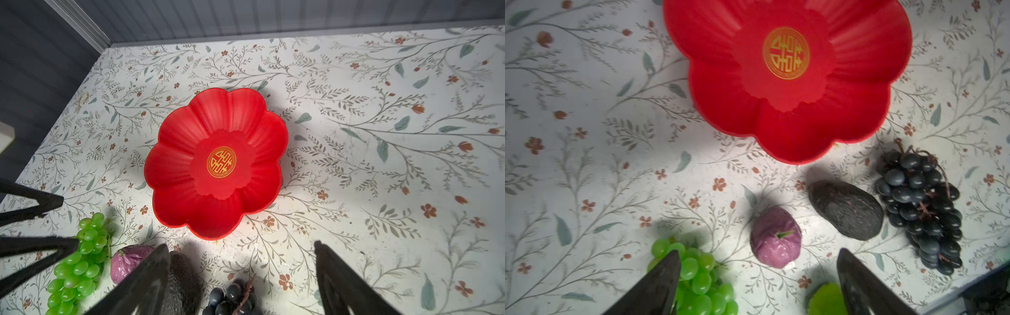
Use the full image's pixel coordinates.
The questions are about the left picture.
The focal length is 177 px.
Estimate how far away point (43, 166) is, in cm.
47.9
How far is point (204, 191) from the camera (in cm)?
32.4
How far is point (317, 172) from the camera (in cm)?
28.6
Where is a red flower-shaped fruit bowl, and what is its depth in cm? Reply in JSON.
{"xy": [177, 163], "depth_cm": 34.8}
